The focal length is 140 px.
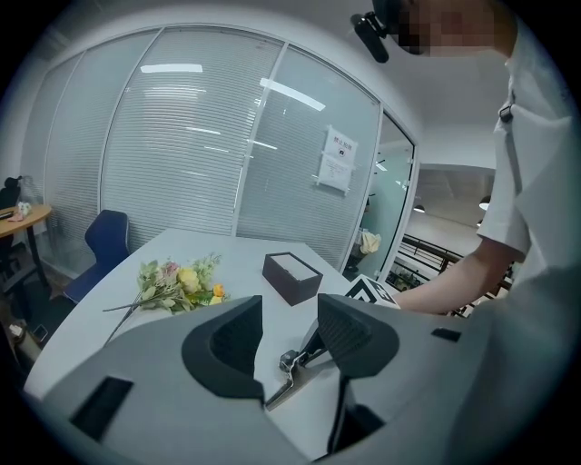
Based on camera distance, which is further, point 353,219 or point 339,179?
point 353,219

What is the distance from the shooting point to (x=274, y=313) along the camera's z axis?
37.4 centimetres

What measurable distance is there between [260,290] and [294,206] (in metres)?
0.693

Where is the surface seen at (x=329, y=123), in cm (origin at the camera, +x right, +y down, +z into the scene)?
(30.8, -85.1, 90.5)

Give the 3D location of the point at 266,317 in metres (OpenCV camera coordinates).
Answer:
(-0.068, 0.249, 0.353)

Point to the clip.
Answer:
(292, 375)

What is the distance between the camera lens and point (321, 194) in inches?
41.75

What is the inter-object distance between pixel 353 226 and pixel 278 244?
794 millimetres

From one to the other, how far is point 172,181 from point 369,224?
6.061ft

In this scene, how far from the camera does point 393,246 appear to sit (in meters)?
1.681

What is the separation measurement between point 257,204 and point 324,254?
0.757m

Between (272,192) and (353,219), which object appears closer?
(272,192)

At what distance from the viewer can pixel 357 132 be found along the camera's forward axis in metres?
1.002

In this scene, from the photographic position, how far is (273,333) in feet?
1.001

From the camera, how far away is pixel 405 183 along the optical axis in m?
1.511

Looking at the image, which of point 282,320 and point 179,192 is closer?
point 282,320

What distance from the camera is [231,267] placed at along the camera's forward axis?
550 mm

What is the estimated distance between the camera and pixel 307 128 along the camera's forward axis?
2.843 feet
